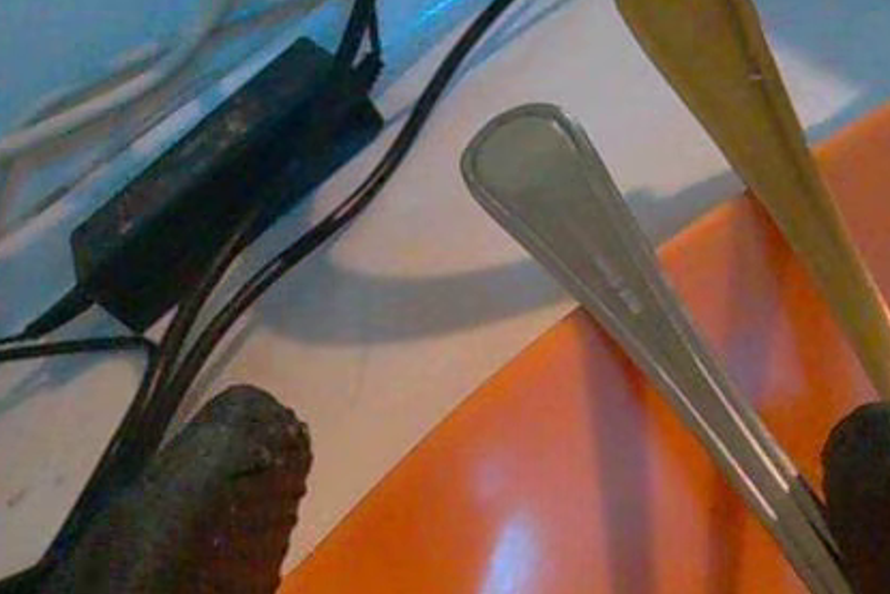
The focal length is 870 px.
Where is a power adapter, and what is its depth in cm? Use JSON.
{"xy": [294, 125], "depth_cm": 34.6}
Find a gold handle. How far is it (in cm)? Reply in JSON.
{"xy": [685, 1], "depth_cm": 12.0}
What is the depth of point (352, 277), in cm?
30.9
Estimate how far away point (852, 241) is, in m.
0.122
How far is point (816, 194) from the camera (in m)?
0.116
